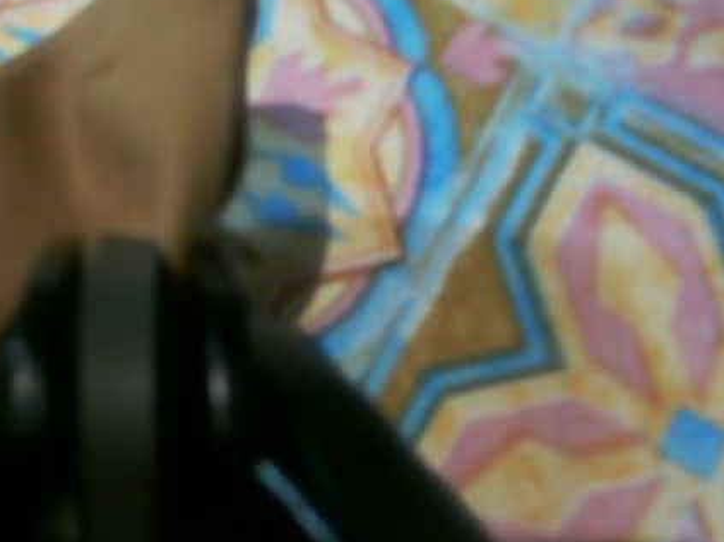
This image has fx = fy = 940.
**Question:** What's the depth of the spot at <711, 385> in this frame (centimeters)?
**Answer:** 15.5cm

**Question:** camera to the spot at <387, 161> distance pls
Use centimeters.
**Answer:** 16.2cm

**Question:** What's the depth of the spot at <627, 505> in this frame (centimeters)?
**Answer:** 14.7cm

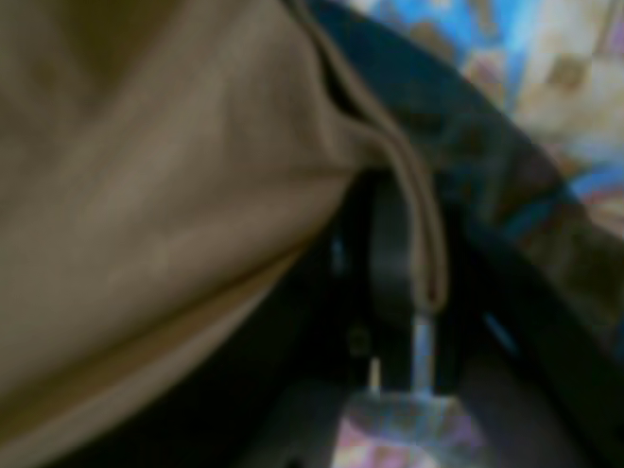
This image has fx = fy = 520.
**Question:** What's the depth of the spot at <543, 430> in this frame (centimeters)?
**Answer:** 6.2cm

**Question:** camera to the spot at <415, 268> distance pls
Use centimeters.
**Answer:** 9.0cm

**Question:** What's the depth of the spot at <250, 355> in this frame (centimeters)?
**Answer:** 7.2cm

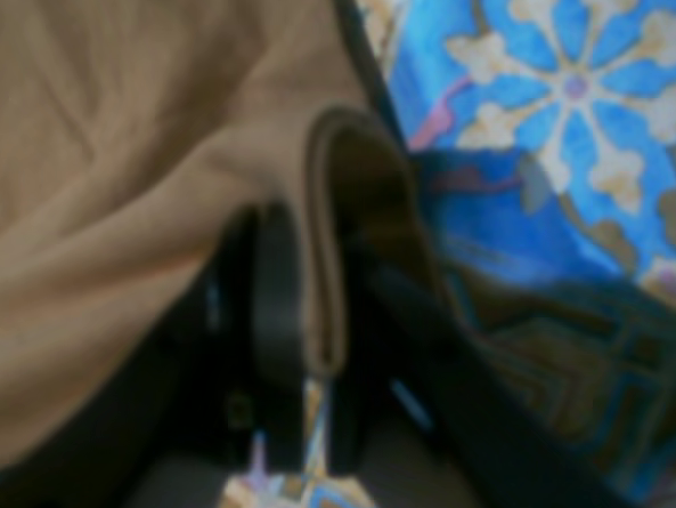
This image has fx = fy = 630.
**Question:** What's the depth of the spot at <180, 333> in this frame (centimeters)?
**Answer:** 8.4cm

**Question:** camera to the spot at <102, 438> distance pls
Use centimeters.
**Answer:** 6.6cm

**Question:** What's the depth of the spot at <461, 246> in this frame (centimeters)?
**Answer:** 16.8cm

